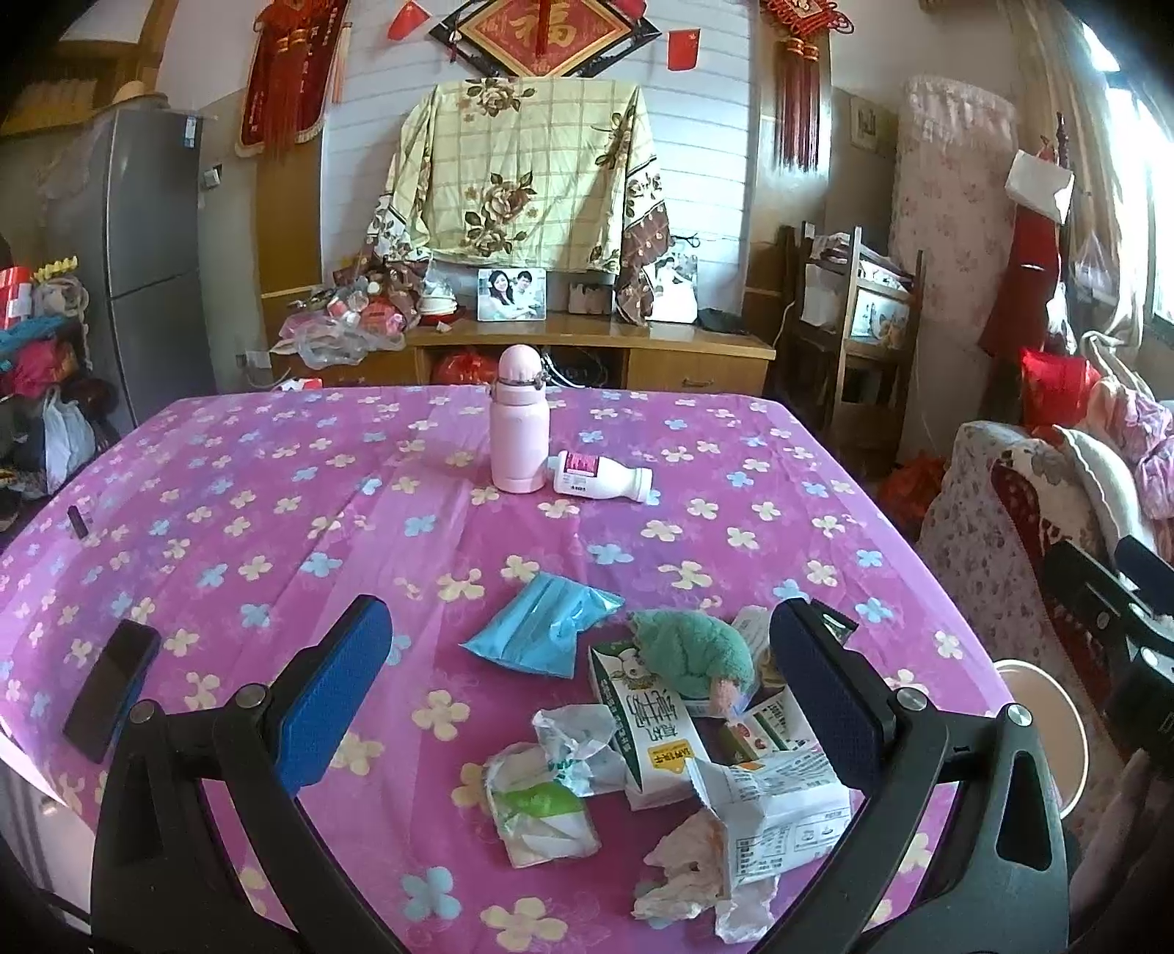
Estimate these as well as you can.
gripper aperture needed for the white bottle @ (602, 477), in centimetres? 4.9 cm
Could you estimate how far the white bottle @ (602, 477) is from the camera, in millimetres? 502 mm
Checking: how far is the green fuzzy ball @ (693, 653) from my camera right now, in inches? 10.0 in
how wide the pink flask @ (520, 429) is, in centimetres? 6.9 cm
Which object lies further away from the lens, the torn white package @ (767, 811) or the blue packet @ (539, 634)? The blue packet
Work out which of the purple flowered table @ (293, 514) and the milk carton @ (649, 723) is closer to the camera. The milk carton
